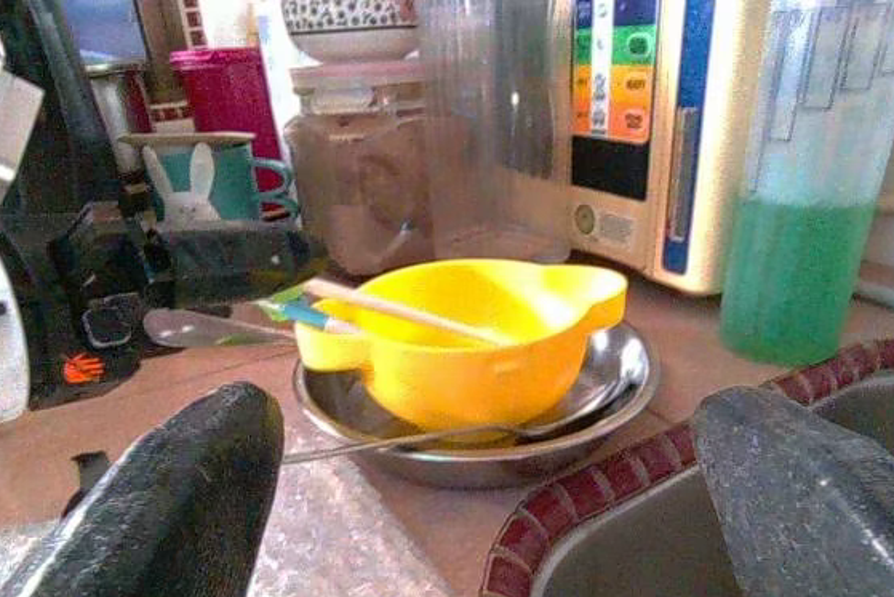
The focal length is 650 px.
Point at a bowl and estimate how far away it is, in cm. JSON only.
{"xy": [439, 380], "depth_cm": 24.4}
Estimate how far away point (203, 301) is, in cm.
22.2
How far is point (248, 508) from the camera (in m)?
0.083
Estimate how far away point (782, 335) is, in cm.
32.3
